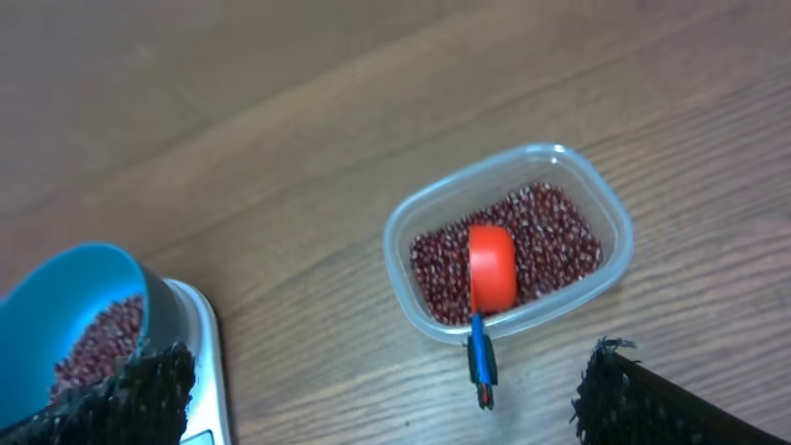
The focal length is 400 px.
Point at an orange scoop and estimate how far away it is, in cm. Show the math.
Pixel: (492, 254)
Opposite edges: (470, 269), (514, 268)
Apparent size = √((514 - 470)² + (269 - 268)²) = 44 px
True size ≈ 3.0 cm
Depth = focal length · true size / apparent size = 400 · 3.0 / 44 = 27.3 cm
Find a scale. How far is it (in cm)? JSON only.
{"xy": [199, 325], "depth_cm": 36.1}
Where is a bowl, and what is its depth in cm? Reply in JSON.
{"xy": [541, 161], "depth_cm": 30.0}
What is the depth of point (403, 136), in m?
0.431
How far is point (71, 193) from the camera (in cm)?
54.1
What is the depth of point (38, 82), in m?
0.421
